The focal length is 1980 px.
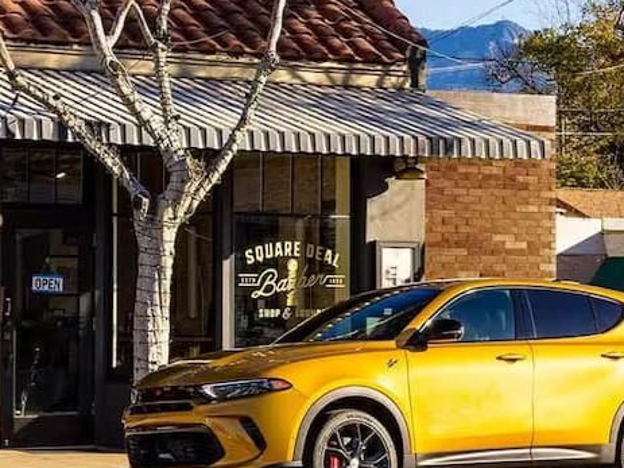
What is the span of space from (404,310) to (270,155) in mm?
6121

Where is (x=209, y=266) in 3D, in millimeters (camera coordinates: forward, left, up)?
(20331, 1050, -331)

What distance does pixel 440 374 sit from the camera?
14181mm

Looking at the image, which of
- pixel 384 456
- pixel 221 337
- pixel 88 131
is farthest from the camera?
pixel 221 337

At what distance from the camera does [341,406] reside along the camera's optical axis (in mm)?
13805

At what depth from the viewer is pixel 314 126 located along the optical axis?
750 inches

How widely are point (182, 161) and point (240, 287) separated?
13.6ft

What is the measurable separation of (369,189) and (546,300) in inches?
240

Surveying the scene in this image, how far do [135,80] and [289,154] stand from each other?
5.69ft

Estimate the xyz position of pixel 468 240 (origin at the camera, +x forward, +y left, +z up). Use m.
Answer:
(22.23, -1.74, -0.08)

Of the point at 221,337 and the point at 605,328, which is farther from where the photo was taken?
the point at 221,337

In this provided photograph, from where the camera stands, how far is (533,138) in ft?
65.3

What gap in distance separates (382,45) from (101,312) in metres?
4.42

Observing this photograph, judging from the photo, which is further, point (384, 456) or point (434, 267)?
point (434, 267)

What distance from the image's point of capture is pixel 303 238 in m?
20.7

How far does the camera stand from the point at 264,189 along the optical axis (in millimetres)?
20430

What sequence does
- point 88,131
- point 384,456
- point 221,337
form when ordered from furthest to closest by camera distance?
point 221,337 > point 88,131 > point 384,456

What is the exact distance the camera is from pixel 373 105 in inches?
809

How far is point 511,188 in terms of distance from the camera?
22464mm

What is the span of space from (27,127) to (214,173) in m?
1.92

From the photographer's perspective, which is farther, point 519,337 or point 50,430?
point 50,430

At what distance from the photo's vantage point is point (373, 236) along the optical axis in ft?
68.7

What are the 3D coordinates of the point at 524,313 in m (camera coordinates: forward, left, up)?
(14.87, -1.59, -0.59)
